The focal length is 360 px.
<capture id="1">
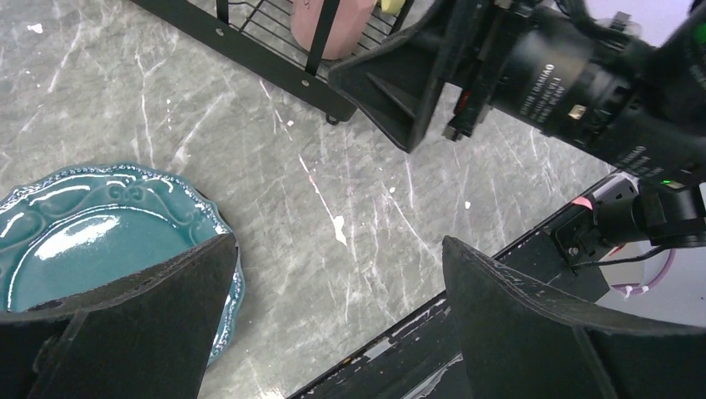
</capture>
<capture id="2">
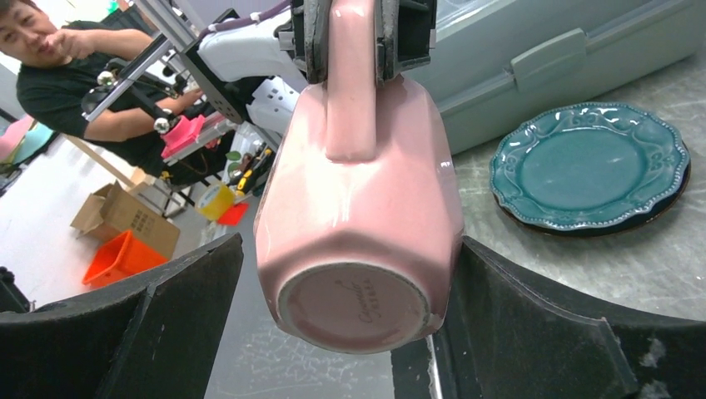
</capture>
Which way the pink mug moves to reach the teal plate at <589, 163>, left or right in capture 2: right.
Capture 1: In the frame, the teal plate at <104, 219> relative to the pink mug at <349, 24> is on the left.
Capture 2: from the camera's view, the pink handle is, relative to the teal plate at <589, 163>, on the left.
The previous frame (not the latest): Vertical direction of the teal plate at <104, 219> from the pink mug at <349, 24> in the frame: down
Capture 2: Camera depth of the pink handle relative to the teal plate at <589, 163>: closer.
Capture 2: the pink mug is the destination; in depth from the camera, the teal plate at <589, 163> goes closer
